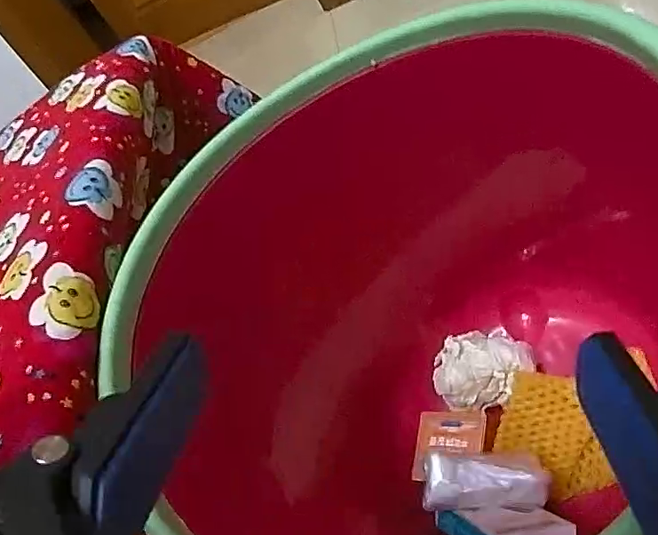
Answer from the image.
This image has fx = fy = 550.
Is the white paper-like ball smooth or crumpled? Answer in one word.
Crumpled
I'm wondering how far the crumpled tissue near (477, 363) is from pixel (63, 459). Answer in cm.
31.2
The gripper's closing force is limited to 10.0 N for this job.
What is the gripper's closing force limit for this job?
The closing force is limited to 10.0 N.
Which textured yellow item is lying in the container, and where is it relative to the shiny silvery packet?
A dimpled yellow cloth is lying next to the shiny silvery packet.
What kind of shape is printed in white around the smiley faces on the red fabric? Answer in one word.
Flowers
